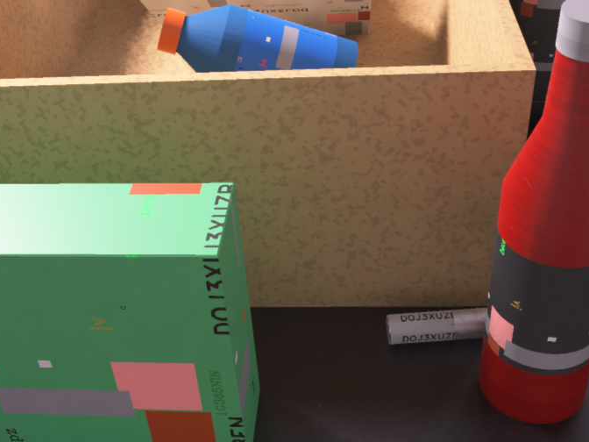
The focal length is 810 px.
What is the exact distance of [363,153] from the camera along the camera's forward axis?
1.527 feet

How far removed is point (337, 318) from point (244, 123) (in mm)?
151

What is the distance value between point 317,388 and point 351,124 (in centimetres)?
15.8

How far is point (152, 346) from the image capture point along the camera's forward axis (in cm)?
38.9

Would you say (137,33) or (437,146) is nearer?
(437,146)

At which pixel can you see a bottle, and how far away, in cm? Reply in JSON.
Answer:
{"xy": [251, 42], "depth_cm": 54.6}

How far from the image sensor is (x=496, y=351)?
445 millimetres

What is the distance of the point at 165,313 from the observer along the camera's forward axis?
375 millimetres

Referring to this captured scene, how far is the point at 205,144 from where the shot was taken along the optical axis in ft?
1.53

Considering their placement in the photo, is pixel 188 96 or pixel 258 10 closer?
pixel 188 96

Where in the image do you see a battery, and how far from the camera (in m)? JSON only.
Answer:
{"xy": [436, 325], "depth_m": 0.500}

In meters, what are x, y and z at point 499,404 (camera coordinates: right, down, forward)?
(0.116, 0.104, 0.464)

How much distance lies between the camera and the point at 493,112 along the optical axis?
0.45 meters

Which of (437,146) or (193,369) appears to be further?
(437,146)

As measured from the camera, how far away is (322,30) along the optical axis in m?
0.84

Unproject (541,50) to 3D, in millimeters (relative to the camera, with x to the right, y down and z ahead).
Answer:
(210, -145, 697)

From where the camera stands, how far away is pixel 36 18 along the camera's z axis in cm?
76.0

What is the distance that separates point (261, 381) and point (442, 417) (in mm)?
109

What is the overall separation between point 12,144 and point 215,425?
0.664 ft
